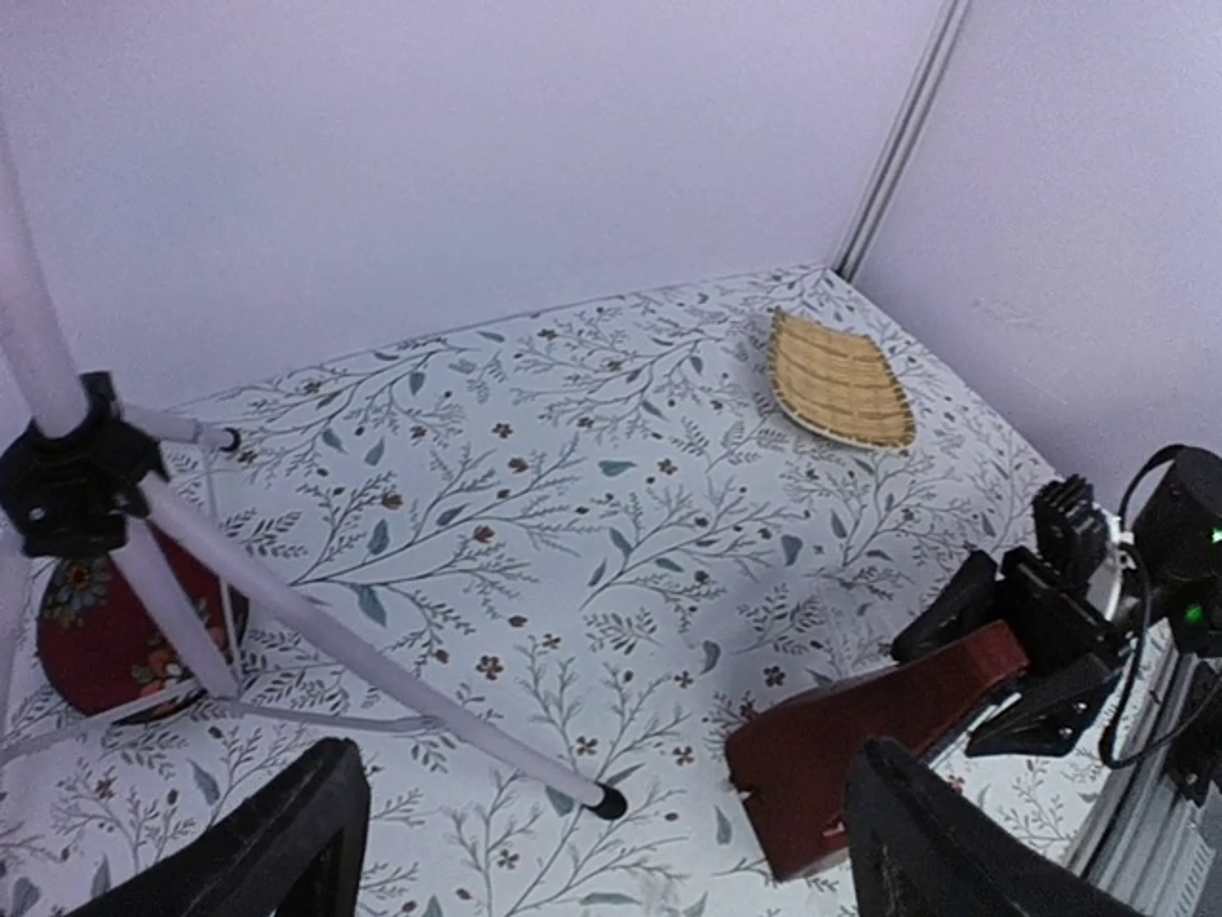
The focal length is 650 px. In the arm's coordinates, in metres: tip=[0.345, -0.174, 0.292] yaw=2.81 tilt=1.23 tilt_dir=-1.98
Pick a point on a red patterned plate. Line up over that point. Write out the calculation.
Red patterned plate: at (105, 640)
Where the gripper would land: (494, 906)
Gap right in the image ≈ -0.273 m
Gap up in the image ≈ 0.111 m
Image right, in the arm's axes = (cos(yaw), sin(yaw)) = (cos(2.81), sin(2.81)) = (-0.946, 0.326)
Image up, in the arm's axes = (-sin(yaw), cos(yaw)) = (-0.326, -0.946)
Move = gap right × image right + gap up × image up = -0.273 × (-0.946, 0.326) + 0.111 × (-0.326, -0.946) = (0.222, -0.194) m
New position = tip + move = (0.345, -0.174) + (0.222, -0.194) = (0.567, -0.368) m
Distance to move = √(0.222² + (-0.194)²) = 0.295 m
Lined up to begin with (within 0.02 m)? 0.295 ≥ 0.02, so no
